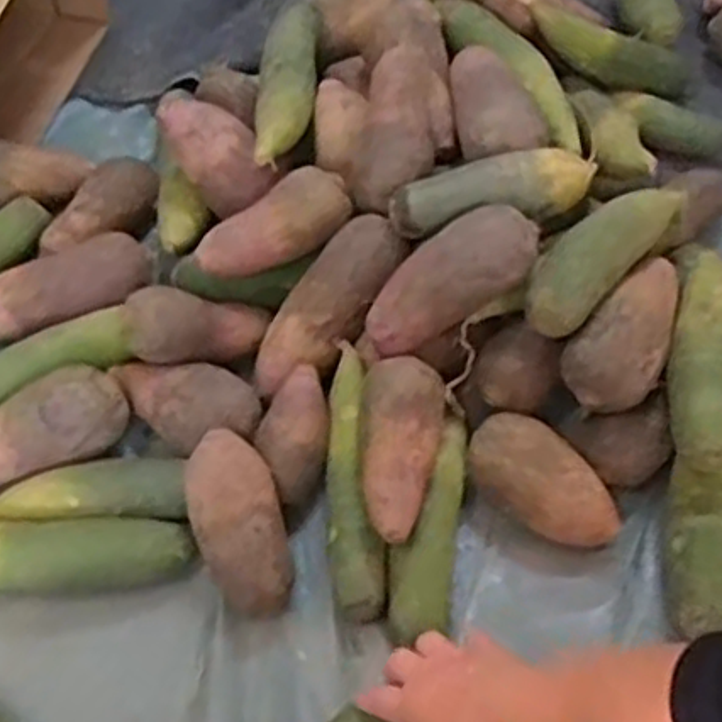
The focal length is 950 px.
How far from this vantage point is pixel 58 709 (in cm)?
69.5

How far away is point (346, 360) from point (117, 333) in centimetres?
19.4

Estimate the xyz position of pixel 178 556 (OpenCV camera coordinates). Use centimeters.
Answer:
(-14.0, 15.1, 73.4)

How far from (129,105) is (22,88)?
108mm

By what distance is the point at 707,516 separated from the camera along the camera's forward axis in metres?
0.73

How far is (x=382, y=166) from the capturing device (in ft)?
2.75

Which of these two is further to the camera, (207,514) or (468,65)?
(468,65)

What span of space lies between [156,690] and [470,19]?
72.6cm

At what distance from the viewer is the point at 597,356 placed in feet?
2.48

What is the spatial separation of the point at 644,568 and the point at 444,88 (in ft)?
1.58

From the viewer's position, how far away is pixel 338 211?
2.676ft

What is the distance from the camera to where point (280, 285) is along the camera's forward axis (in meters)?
0.88

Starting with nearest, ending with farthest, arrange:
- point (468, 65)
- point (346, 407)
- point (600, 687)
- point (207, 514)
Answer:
point (600, 687) < point (207, 514) < point (346, 407) < point (468, 65)

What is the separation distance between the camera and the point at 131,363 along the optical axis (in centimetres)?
80.0

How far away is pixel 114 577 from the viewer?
72.8cm

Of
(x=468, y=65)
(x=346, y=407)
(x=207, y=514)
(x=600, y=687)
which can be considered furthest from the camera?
(x=468, y=65)

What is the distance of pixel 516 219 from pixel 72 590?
0.45m

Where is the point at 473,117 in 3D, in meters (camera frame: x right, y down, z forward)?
(0.099, -0.214, 0.842)

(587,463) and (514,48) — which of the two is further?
(514,48)

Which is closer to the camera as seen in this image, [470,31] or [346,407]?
[346,407]

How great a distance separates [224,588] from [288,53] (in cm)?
50.8

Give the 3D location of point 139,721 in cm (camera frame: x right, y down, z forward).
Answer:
(-16.2, 26.3, 69.3)

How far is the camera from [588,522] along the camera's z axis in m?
0.74
